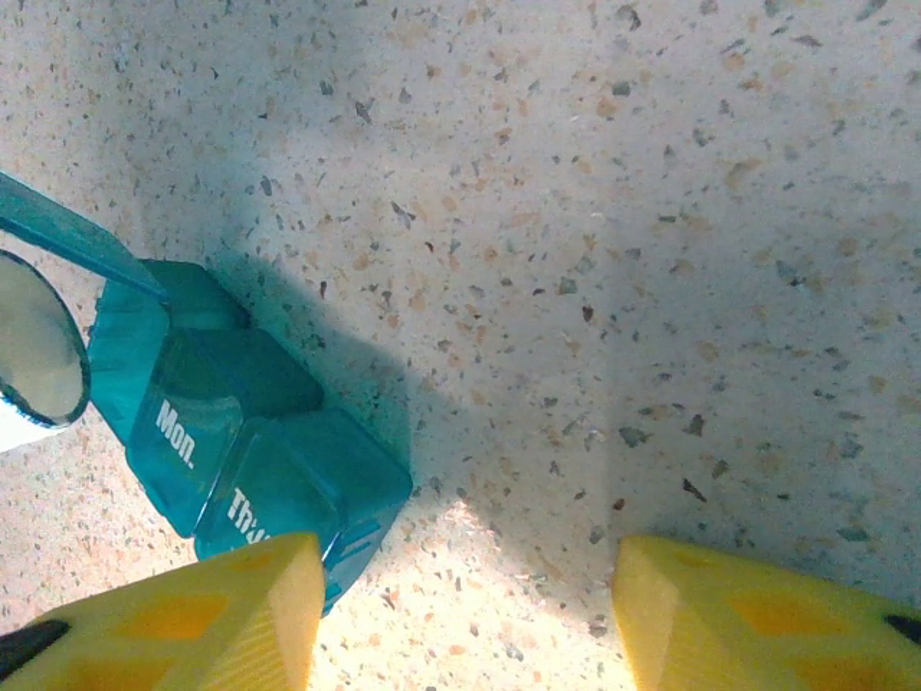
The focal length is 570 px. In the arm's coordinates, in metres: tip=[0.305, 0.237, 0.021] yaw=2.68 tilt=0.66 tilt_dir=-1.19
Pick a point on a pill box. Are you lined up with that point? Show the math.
Pill box: pixel (248, 432)
Where the gripper would land if it went straight down: (505, 536)
Gap right in the picture ≈ -0.045 m
Gap up in the picture ≈ 0.019 m
Picture right, in the arm's axes = (cos(yaw), sin(yaw)) = (cos(2.68), sin(2.68)) = (-0.895, 0.445)
Picture up, in the arm's axes = (-sin(yaw), cos(yaw)) = (-0.445, -0.895)
Move = gap right × picture right + gap up × picture up = -0.045 × (-0.895, 0.445) + 0.019 × (-0.445, -0.895) = (0.032, -0.037) m
Goal = tip + move = (0.305, 0.237) + (0.032, -0.037) = (0.337, 0.200) m
Length of the move = √(0.032² + (-0.037)²) = 0.049 m
Lined up (within 0.02 m)? 0.049 ≥ 0.02, so no
